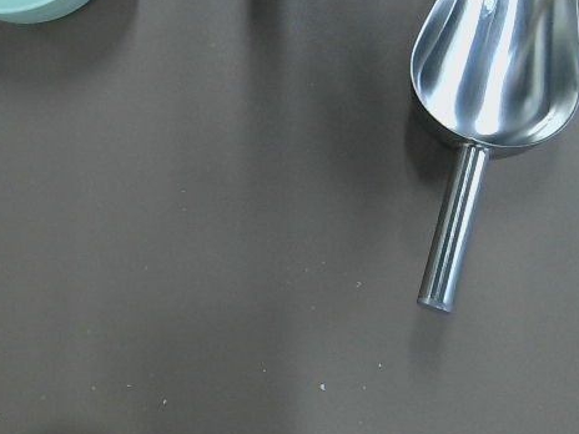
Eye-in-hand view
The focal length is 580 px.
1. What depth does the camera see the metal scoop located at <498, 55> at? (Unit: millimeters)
Maybe 357 mm.
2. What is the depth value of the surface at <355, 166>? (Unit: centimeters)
That's 37.0 cm.
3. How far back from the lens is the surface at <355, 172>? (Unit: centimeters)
I'd estimate 37.0 cm.
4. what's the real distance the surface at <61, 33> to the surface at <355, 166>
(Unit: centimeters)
I'd say 22.2 cm.
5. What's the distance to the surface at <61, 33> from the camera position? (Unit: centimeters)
I'd estimate 38.9 cm.
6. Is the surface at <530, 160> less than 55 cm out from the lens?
yep
